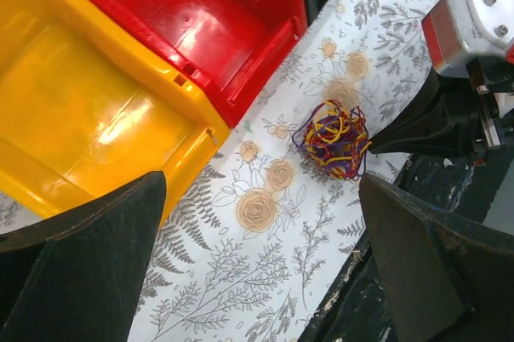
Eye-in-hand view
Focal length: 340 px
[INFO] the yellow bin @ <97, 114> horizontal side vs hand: left
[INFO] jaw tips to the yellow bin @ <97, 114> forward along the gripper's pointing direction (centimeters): 11.0
